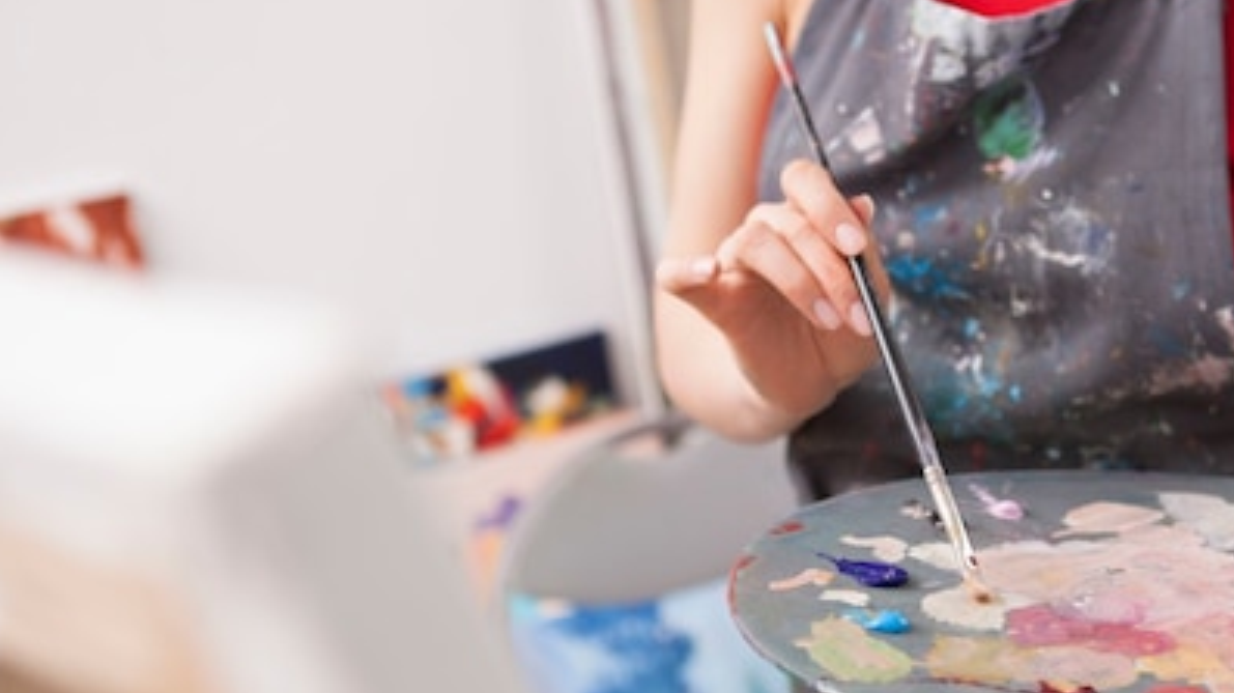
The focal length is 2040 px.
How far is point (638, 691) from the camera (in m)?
1.944
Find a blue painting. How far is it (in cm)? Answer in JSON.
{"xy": [648, 679], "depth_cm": 194.8}
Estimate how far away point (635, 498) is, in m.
1.869
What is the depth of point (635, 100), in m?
2.597
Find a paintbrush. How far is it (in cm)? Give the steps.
Position in the image: (887, 334)
Edges: (769, 23), (980, 595)
Apparent size = sqrt((980 - 769)^2 + (595 - 23)^2) = 610 px
Real size ≈ 25.6 cm
Distance = focal length * real size / apparent size = 2040 * 25.6 / 610 = 85.6 cm
